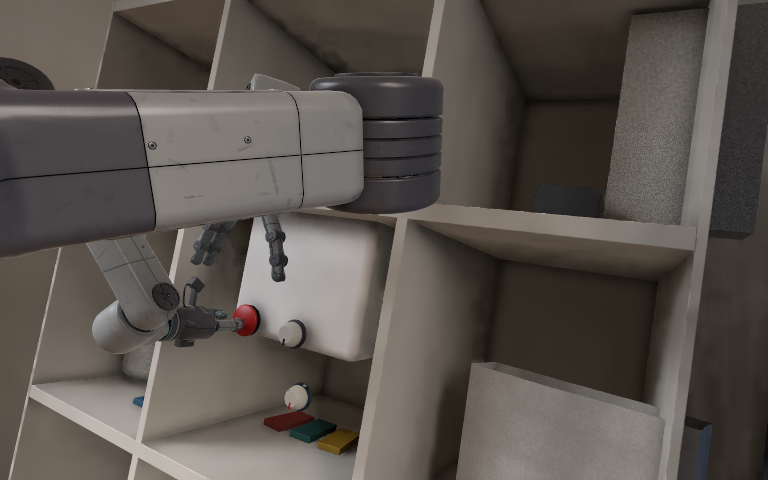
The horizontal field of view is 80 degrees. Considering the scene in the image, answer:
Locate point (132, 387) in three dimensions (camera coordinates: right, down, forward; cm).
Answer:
(-70.1, 41.1, 127.8)

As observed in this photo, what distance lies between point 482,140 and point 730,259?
26.22 inches

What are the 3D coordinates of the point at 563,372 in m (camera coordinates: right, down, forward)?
(0.468, 0.345, 1.194)

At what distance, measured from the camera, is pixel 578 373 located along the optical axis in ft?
3.865

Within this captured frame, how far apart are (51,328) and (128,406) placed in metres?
0.300

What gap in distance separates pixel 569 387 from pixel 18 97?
81.5 centimetres

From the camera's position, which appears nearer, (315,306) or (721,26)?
(721,26)

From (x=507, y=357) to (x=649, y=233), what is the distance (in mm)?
758

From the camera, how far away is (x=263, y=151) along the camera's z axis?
27.3 centimetres

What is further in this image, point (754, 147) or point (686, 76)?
point (686, 76)

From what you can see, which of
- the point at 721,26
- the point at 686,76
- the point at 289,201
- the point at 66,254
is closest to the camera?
the point at 289,201

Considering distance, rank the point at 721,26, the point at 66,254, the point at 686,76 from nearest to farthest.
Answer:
1. the point at 721,26
2. the point at 686,76
3. the point at 66,254

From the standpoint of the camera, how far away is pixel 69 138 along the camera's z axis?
219 mm

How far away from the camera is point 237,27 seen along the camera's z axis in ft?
3.418

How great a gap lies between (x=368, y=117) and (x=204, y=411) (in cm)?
101.9

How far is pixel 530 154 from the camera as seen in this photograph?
1312 millimetres

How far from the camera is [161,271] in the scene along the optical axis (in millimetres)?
713

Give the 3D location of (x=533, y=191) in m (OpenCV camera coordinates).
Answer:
(0.422, -0.137, 1.294)

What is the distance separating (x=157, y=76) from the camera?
136.3 centimetres

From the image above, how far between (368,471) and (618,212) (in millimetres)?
617

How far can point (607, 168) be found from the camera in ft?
3.981

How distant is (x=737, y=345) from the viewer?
3.496 feet

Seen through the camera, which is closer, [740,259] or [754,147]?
[754,147]
